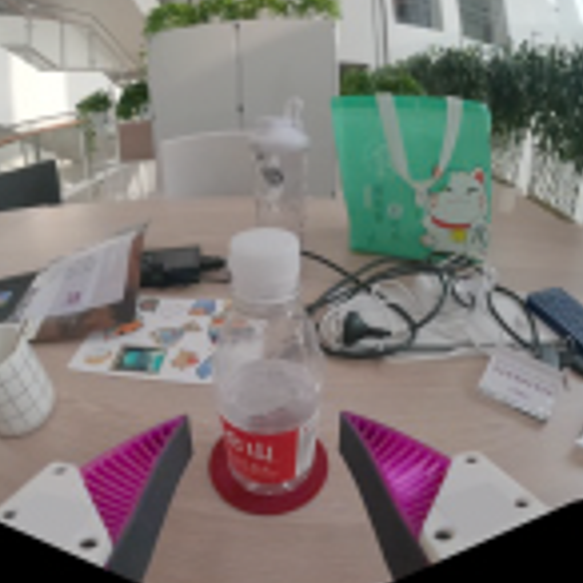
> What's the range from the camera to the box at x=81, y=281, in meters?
0.424 meters.
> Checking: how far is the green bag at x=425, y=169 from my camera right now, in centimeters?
45.3 centimeters.
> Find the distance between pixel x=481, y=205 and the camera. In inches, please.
17.7 inches.
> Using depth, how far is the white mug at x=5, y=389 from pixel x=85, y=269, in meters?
0.275 meters.
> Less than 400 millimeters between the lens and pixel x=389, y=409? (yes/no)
Yes.
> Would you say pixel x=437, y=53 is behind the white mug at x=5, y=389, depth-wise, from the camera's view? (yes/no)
Yes.
